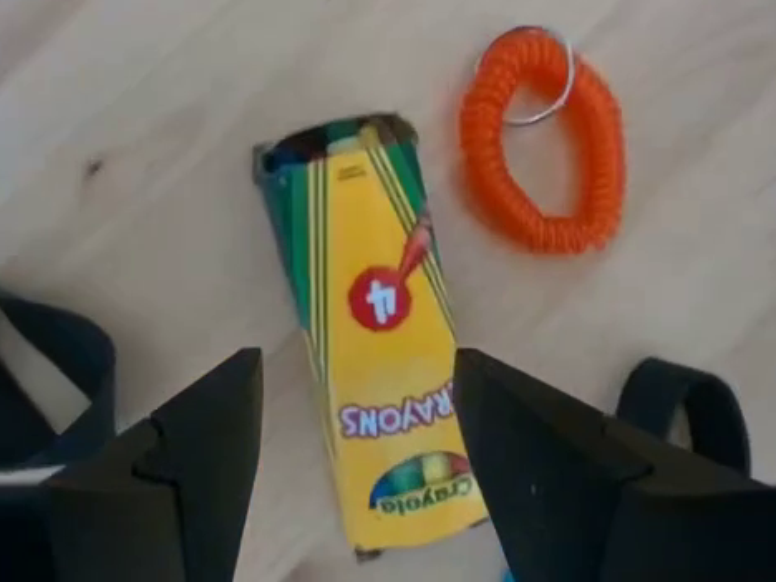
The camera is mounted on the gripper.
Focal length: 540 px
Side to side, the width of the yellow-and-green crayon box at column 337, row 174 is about 0.035 metres.
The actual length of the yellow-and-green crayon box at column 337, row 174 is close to 0.103 metres.
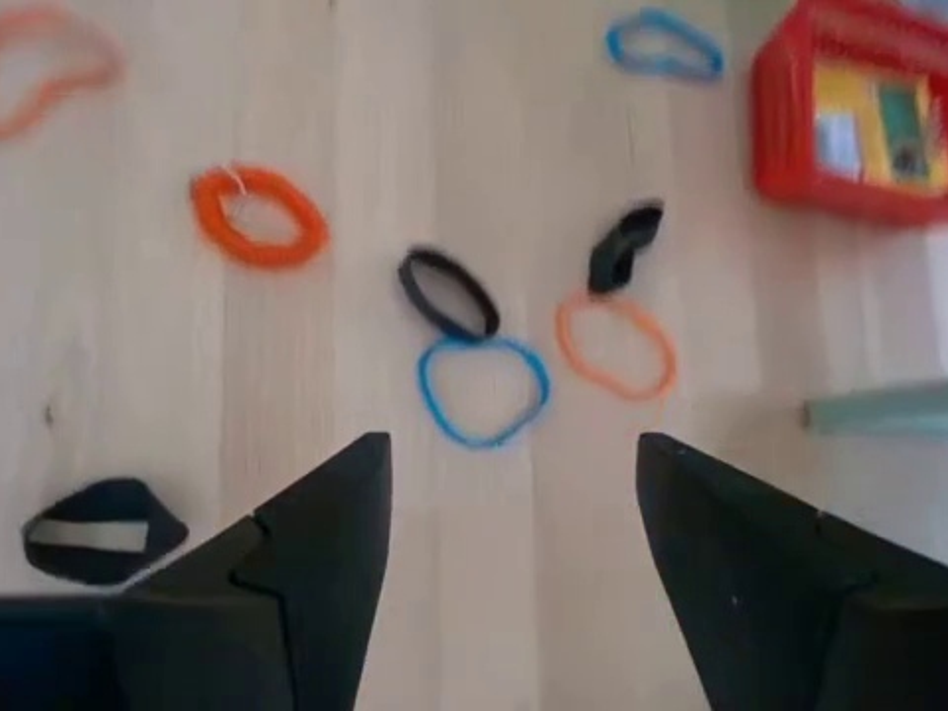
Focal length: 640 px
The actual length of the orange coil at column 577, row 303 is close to 0.073 metres.
